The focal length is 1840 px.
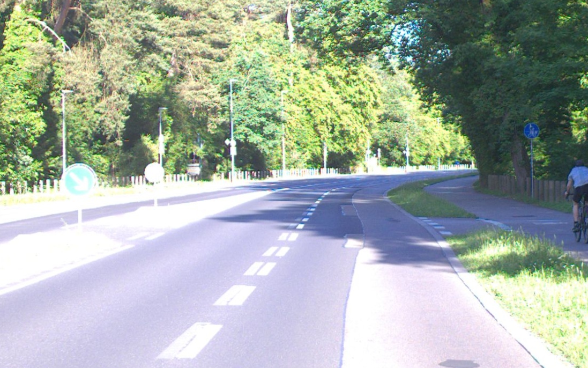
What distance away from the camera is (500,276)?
83.2 ft

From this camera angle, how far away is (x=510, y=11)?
74166 millimetres

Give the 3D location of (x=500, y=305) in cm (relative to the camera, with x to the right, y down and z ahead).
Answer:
(234, 136, 2075)

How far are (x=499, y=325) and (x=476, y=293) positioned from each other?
15.1ft

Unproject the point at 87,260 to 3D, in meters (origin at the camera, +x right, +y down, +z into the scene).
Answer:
(-3.18, 1.18, 28.45)

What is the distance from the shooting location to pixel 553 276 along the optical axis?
24190 millimetres

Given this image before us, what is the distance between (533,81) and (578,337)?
59.8 meters

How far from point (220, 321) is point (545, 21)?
1829 inches

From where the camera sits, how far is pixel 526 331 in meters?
17.4

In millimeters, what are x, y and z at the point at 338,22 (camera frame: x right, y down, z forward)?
(1892, -6786, 77708)

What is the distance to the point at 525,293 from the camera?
21693mm

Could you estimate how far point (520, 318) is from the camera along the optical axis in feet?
62.2

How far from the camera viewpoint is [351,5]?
77.0 m

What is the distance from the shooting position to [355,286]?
23430 mm

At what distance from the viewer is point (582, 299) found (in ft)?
64.6
